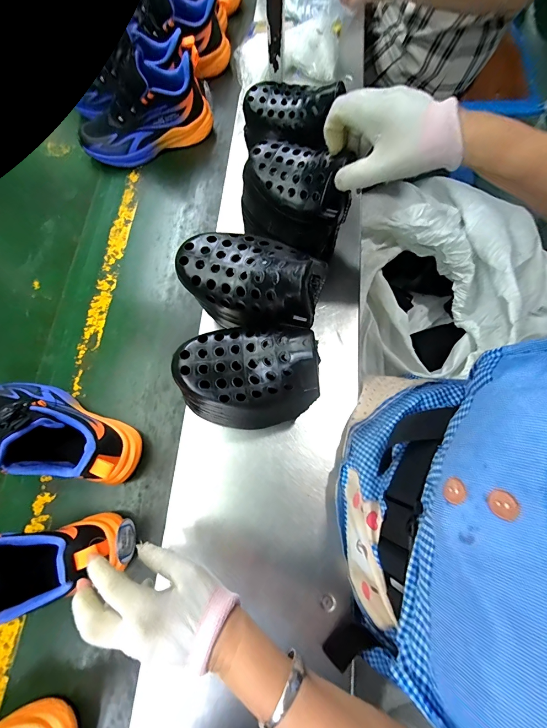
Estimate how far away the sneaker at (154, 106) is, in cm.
57.5
